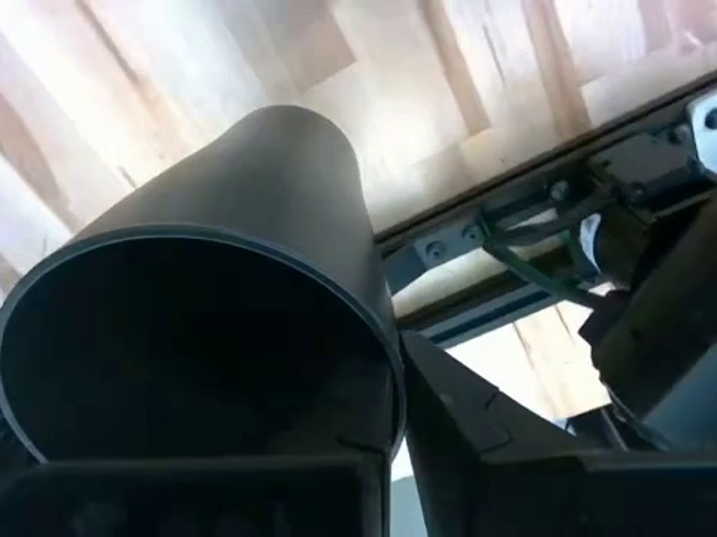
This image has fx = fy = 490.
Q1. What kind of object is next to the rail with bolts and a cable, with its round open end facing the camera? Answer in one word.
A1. Cup

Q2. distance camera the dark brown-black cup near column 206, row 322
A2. 0.157 m.

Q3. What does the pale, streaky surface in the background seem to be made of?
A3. It seems to be made of wood.

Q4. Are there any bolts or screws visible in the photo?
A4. Yes, there are bolts on the rail at the right.

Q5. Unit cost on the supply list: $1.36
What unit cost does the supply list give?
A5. The supply list gives a unit cost of $1.36.

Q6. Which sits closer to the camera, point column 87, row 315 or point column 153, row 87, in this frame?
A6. Point column 87, row 315.

